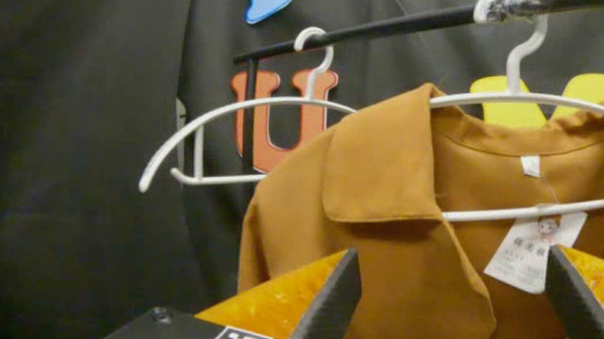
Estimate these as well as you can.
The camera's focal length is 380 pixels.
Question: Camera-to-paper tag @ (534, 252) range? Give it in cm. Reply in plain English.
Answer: 24.3 cm, roughly.

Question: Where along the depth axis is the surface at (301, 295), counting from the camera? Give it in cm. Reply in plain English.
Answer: Its depth is about 12.8 cm.

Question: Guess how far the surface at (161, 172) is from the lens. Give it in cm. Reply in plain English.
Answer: It's 94.2 cm away.

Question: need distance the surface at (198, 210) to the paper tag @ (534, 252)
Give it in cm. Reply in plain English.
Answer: Estimated: 91.2 cm.

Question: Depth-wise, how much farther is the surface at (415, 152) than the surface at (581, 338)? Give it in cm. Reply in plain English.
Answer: 12.8 cm, approximately.

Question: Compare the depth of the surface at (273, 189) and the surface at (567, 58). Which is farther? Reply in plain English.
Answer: The surface at (567, 58), it's more distant.

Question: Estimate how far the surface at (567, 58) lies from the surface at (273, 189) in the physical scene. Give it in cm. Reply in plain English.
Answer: About 70.1 cm apart.

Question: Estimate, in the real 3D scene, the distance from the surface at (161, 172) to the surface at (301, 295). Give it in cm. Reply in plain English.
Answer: 89.6 cm

